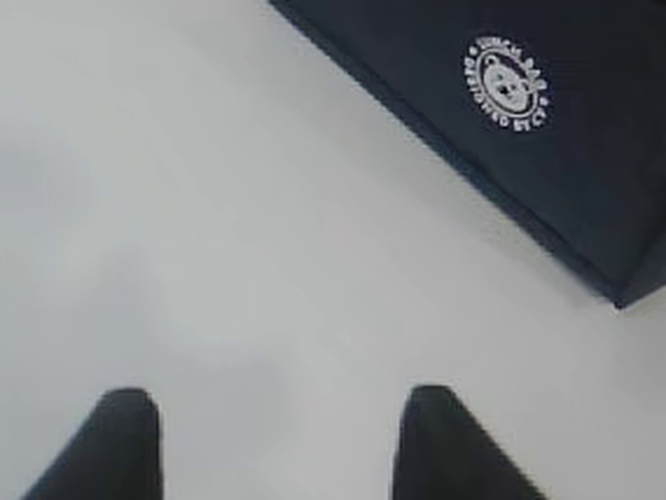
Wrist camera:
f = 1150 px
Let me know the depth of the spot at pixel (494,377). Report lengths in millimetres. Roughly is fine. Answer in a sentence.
The range from the camera to the spot at pixel (494,377) is 349 mm.
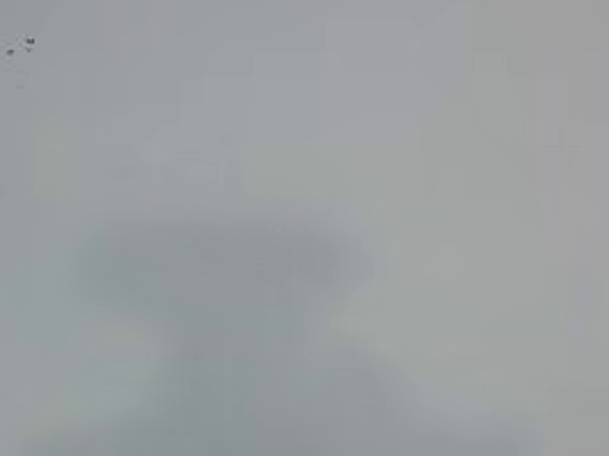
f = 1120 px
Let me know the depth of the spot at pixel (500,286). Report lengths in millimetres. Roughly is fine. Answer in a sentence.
The range from the camera to the spot at pixel (500,286) is 362 mm.
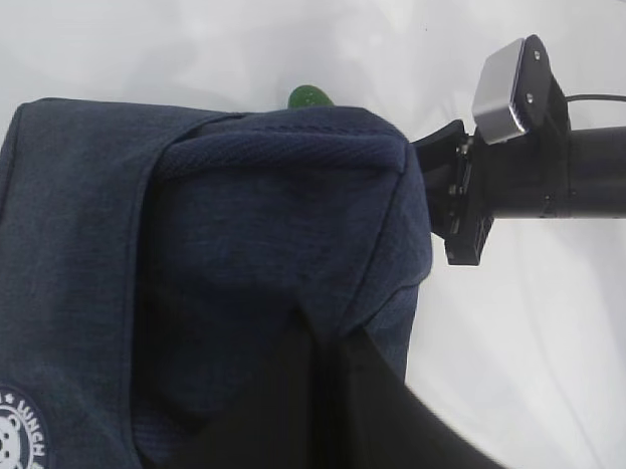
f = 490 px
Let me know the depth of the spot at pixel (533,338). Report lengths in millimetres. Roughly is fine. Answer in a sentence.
The range from the camera to the spot at pixel (533,338) is 424 mm.
